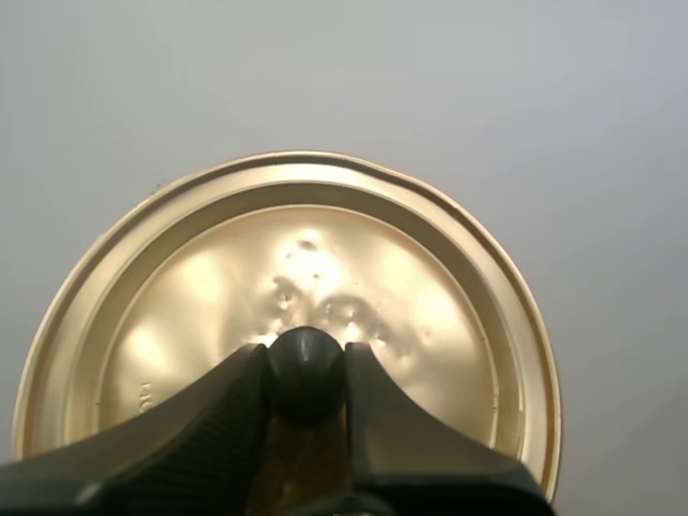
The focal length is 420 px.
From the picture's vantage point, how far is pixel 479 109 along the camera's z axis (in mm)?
356

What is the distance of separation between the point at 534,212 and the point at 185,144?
305 mm

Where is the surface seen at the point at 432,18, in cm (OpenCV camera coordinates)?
(6.8, -20.1, 35.0)

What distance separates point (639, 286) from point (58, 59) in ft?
1.768

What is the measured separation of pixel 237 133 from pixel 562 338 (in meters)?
0.341

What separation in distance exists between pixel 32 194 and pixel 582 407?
52.1 centimetres

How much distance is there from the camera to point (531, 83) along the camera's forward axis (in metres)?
0.357

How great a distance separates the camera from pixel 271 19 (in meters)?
0.349

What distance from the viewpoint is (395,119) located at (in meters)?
0.354

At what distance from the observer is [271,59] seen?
350 mm

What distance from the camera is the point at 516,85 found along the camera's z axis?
14.03 inches

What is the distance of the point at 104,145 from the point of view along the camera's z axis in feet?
1.135

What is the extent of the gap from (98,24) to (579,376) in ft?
1.704

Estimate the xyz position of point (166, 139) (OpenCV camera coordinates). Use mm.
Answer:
(-156, -99, 349)

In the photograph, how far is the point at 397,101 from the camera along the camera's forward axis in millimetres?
354

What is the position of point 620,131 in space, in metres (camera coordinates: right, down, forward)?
(0.236, -0.110, 0.363)

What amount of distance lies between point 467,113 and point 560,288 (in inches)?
6.95

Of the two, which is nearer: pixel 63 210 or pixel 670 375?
pixel 63 210

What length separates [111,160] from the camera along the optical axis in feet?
1.136
